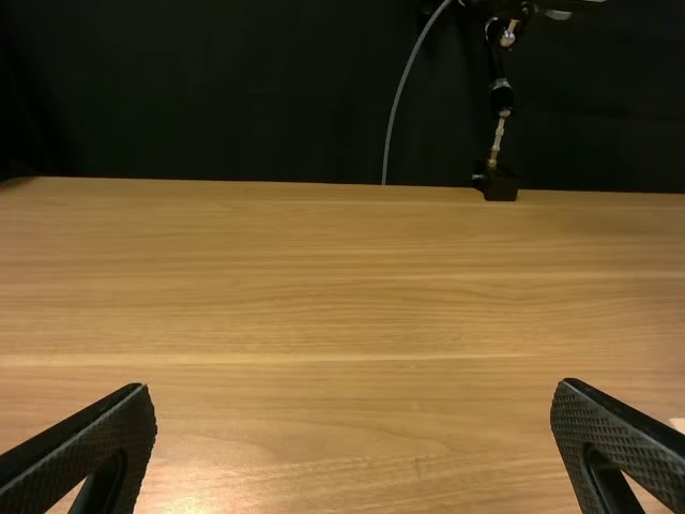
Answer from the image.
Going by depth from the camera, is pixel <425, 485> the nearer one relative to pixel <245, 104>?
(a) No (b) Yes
b

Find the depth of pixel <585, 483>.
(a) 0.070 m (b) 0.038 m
a

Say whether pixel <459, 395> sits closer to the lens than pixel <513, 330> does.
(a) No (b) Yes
b

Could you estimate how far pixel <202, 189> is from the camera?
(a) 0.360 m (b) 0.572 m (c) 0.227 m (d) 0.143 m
b

